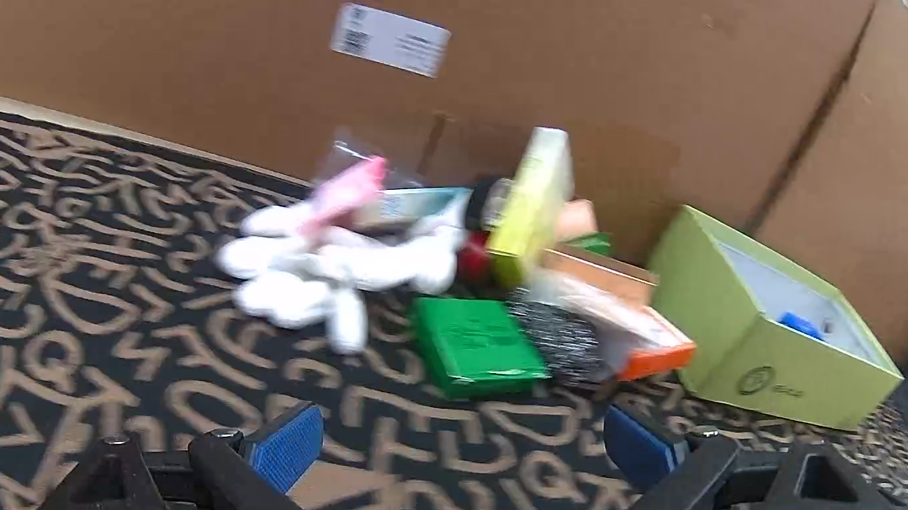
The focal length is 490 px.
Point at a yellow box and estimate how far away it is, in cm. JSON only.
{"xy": [532, 207], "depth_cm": 33.5}
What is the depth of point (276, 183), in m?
0.359
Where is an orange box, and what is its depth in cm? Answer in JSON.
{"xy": [648, 342], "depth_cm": 29.0}
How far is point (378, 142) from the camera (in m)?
0.374
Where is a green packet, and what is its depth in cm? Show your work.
Location: (479, 346)
Endpoints: (418, 351), (526, 338)
Apparent span = √((526 - 418)² + (351 - 338)²) = 109 px
Actual span ≈ 6.4 cm
Depth = focal length · actual span / apparent span = 490 · 6.4 / 109 = 28.8 cm
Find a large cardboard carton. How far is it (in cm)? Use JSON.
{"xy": [536, 5], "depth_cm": 31.7}
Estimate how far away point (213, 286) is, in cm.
24.9
